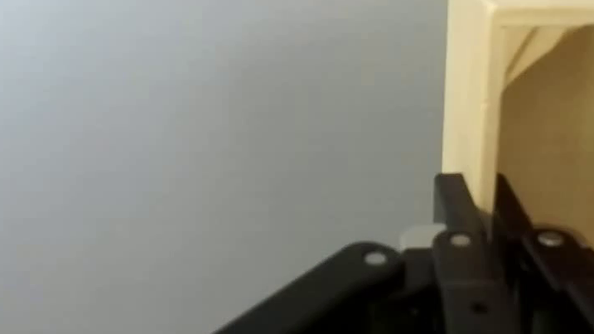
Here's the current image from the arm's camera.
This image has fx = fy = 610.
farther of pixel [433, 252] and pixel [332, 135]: Pixel [332, 135]
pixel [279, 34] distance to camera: 39.9 centimeters
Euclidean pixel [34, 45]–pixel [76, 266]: 15.9 centimeters
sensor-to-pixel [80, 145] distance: 44.0 centimeters
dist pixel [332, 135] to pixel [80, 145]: 17.6 centimeters
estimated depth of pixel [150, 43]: 41.5 centimeters
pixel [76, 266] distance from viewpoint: 46.5 centimeters
